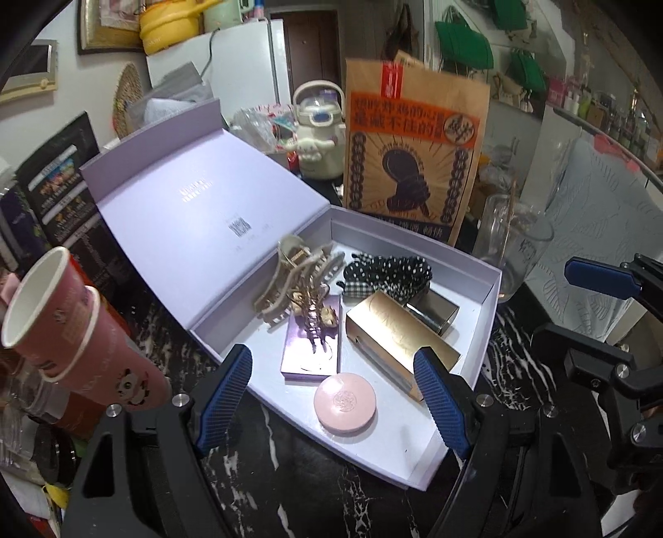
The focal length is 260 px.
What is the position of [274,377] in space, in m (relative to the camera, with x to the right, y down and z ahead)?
(-0.053, 0.091, 0.223)

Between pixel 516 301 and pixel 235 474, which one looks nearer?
pixel 235 474

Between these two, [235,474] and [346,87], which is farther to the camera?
[346,87]

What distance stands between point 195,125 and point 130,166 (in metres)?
0.112

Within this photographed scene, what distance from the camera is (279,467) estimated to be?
168 millimetres

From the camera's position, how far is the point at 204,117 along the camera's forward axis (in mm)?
280

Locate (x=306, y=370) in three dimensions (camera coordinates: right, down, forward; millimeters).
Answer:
(-21, 79, 211)

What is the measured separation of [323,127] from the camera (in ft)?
1.260

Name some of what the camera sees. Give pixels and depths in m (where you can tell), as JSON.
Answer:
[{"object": "pink round compact", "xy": [344, 402], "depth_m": 0.183}, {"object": "lilac box", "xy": [490, 298]}, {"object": "spotted scrunchie", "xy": [394, 272], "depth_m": 0.253}, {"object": "purple case", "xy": [311, 355], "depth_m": 0.221}]

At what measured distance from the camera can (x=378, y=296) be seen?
0.231 m

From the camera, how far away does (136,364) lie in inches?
6.21

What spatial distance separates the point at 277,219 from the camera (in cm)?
27.3

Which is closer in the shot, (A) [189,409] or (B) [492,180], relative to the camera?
(A) [189,409]

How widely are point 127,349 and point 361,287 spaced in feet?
0.765

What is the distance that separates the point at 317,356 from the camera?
22.0 cm

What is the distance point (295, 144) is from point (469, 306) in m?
0.389

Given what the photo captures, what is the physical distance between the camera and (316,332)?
0.234 meters

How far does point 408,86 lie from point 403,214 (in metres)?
0.153
